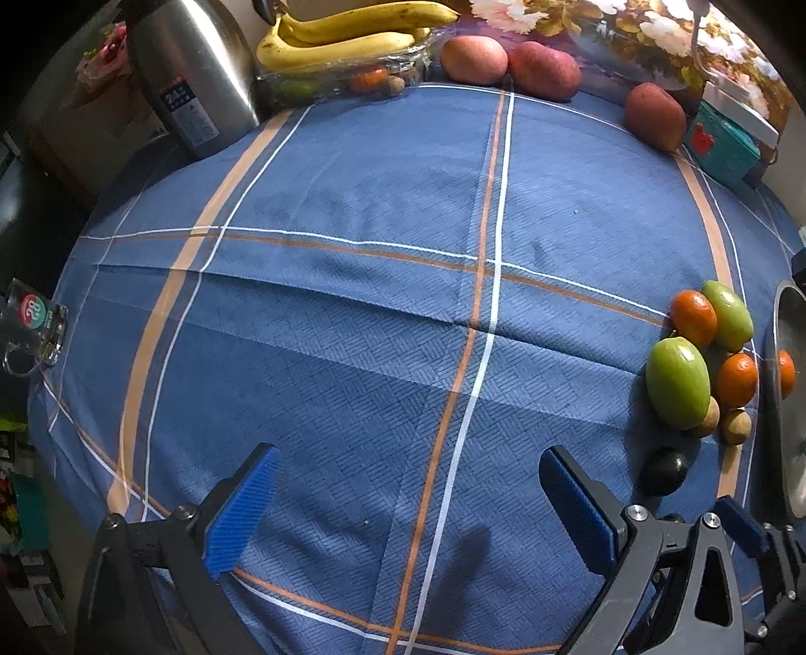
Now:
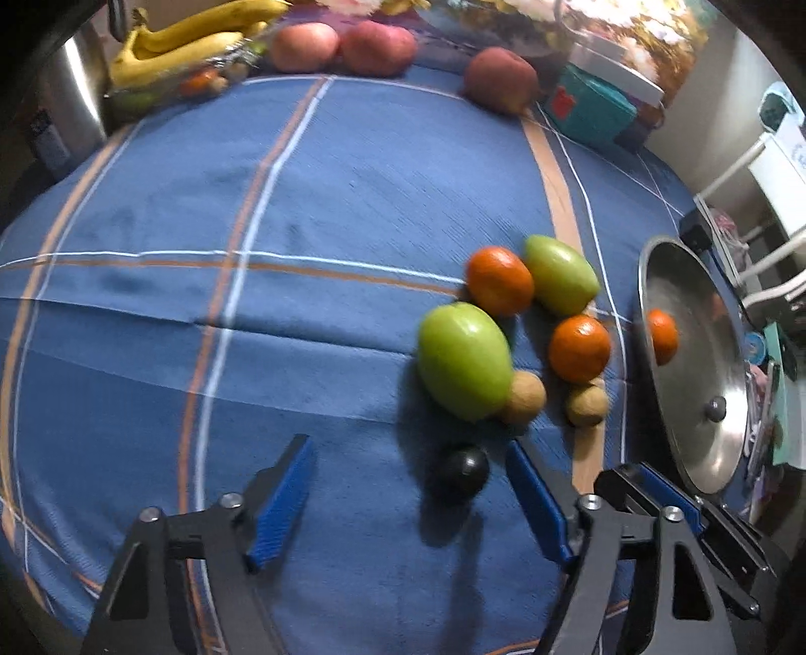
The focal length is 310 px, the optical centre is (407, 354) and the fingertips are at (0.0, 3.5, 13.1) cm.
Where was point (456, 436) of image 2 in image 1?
[659, 443]
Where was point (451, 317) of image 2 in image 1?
[678, 348]
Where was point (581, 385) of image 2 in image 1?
[736, 409]
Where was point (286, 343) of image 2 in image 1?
[545, 353]
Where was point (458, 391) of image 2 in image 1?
[681, 407]
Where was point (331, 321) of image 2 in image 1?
[582, 338]
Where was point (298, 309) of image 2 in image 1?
[556, 323]
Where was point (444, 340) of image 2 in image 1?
[674, 366]
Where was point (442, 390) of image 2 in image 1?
[669, 405]
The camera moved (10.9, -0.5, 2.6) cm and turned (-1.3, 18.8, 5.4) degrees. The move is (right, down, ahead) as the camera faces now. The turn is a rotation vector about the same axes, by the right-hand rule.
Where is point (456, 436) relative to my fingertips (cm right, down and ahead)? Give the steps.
Match in image 1: (659, 443)
Lens distortion: too large to triangulate
Depth by eye ≈ 14.0 cm
Right of the camera = (x - centre x) * depth / focal length = (456 - 407) * 14.0 / 310 = 2.2 cm
Down from the camera = (y - centre y) * depth / focal length = (436 - 354) * 14.0 / 310 = 3.7 cm
Offset = (right, down, depth) - fingertips = (2.2, 3.7, 14.0) - (0.0, 3.5, 13.1) = (2.2, 0.2, 0.9) cm
Between the fingers? maybe
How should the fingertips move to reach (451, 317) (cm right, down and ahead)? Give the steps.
Match in image 1: (678, 348)
Lens distortion: too large to triangulate
Depth by eye ≈ 12.3 cm
Right of the camera = (x - centre x) * depth / focal length = (451 - 407) * 12.3 / 310 = 1.7 cm
Down from the camera = (y - centre y) * depth / focal length = (317 - 354) * 12.3 / 310 = -1.5 cm
Offset = (right, down, depth) - fingertips = (1.7, -1.5, 12.3) - (0.0, 3.5, 13.1) = (1.7, -5.0, -0.8) cm
Between the fingers? no
